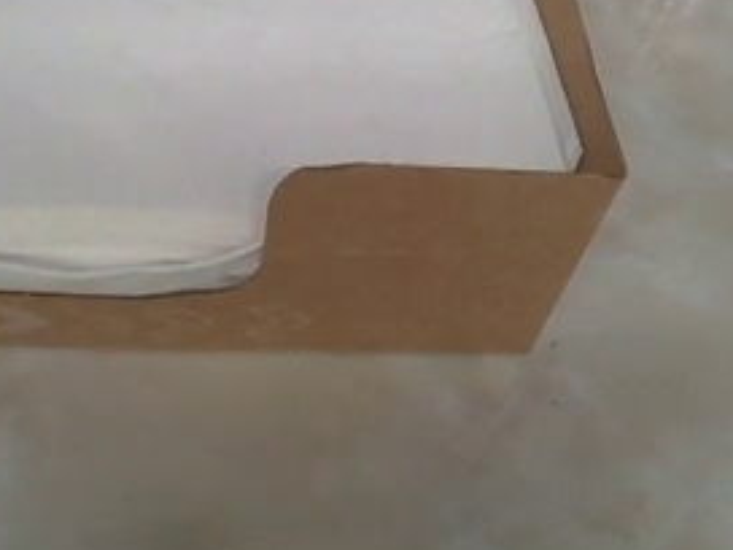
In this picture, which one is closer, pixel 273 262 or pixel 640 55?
pixel 273 262

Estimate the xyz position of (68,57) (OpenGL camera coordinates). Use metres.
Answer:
(-0.057, 0.041, -0.197)

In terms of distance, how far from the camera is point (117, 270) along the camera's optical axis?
0.611 ft

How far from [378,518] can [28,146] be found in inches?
3.67

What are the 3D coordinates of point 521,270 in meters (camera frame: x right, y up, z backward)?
(0.029, 0.001, -0.207)

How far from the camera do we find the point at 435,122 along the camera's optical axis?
0.200 metres

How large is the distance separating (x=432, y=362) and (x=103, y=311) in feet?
0.226

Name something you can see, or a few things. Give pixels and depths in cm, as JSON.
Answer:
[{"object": "napkin box", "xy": [445, 252], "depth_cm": 19.9}]

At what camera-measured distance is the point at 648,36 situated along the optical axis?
0.999ft

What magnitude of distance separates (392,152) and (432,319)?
0.039 m

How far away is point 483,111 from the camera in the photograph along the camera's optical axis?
0.670 feet

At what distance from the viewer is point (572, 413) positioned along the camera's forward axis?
223 millimetres

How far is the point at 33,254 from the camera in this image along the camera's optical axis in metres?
0.182

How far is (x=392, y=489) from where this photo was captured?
0.676 ft

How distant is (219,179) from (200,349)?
0.146ft

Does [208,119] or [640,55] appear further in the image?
[640,55]

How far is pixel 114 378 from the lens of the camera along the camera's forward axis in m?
0.209
